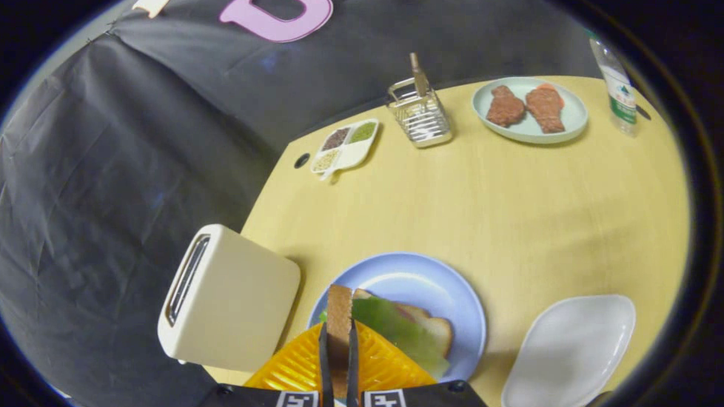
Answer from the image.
Q: What is the depth value of point (235, 238), in m?
A: 0.272 m from the camera.
Q: For this image, is point (344, 75) less than 0.28 m away from the camera? True or false?
A: false
Q: What's the range from the camera to point (319, 142), in m?
A: Roughly 0.661 m from the viewpoint.
Q: farther from camera: point (406, 160) than point (334, 150)? True or false?
A: false
Q: How far off is point (334, 150) from point (319, 142), in m?
A: approx 0.155 m
Q: Is point (277, 276) nearer the camera than point (198, 75), or is it the reverse?
A: Going with point (277, 276).
